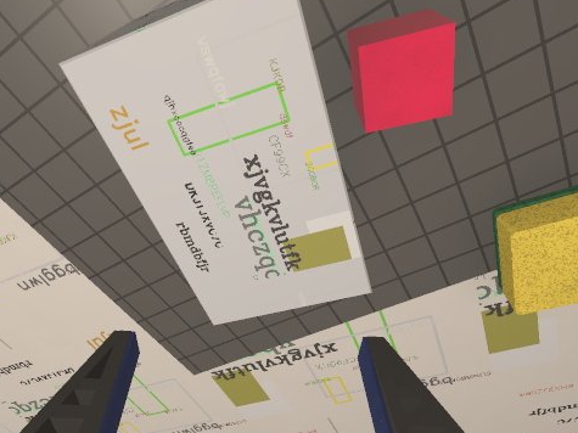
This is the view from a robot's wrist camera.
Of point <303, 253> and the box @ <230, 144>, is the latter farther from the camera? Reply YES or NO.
NO
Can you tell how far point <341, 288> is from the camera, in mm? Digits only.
186
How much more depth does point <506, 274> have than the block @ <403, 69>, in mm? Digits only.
89
